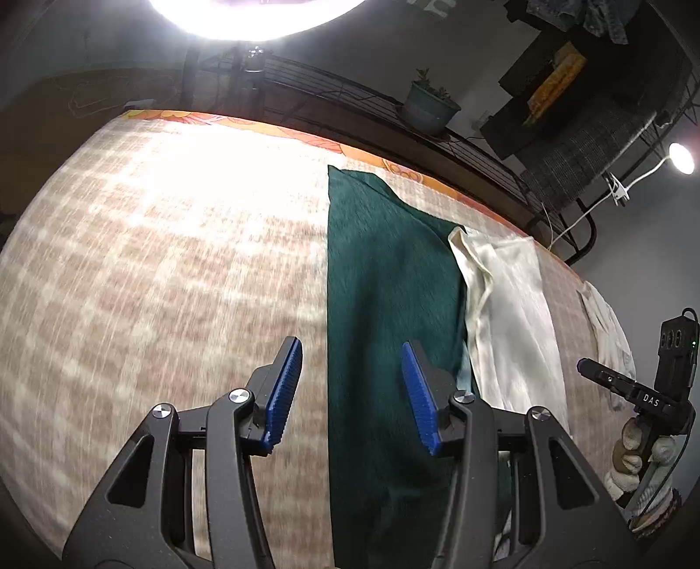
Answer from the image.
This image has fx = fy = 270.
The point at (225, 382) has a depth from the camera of 12.2 cm.
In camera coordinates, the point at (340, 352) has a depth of 15.5 cm.
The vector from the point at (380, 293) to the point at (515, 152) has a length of 77.5 cm.
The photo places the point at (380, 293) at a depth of 18.2 cm.
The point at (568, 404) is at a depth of 23.0 cm.
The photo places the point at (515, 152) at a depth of 65.1 cm.
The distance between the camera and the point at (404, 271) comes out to 19.8 cm.
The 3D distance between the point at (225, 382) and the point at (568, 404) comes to 36.6 cm.
